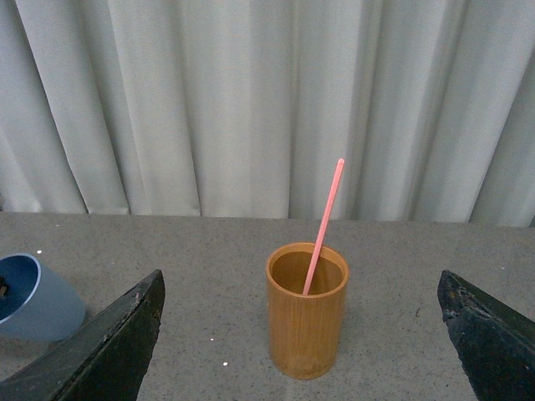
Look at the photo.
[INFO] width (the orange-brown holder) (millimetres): 75
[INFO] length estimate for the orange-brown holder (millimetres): 150
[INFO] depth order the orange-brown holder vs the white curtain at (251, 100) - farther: white curtain
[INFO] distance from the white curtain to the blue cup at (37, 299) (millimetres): 382
